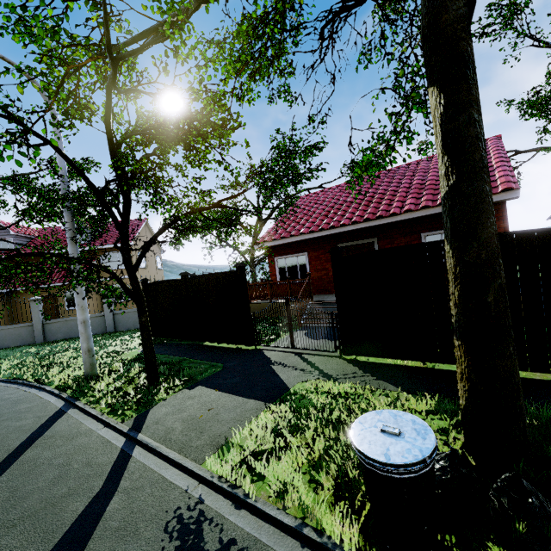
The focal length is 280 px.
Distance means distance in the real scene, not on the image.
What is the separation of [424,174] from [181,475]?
13.8 meters

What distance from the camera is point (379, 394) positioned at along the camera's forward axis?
15.2ft

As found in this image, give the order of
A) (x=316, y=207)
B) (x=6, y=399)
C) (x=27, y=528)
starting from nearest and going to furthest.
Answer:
(x=27, y=528) → (x=6, y=399) → (x=316, y=207)

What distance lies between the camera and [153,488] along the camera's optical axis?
337cm

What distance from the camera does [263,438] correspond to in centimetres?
396

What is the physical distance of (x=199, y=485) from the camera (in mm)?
3328

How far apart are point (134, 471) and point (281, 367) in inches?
139

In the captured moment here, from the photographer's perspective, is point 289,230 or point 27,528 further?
point 289,230

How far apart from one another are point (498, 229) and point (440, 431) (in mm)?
8272

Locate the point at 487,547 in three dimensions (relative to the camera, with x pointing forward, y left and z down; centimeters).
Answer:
(214, -165, 211)

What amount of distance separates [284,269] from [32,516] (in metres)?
12.1

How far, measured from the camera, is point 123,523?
290 centimetres

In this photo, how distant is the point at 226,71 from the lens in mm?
6996

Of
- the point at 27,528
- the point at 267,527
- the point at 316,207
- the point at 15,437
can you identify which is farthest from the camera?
the point at 316,207

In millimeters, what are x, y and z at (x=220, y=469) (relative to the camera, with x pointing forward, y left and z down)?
(3430, 681, 2417)

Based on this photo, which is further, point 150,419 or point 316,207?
point 316,207

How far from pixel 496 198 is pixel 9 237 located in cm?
3401

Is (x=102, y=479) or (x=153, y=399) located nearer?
(x=102, y=479)

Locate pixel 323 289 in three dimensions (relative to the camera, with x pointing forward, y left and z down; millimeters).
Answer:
(13078, -2268, 674)

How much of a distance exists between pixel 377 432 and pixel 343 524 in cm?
101

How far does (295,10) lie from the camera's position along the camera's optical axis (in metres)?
6.92

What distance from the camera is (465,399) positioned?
2.96 meters

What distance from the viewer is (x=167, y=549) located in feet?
8.40
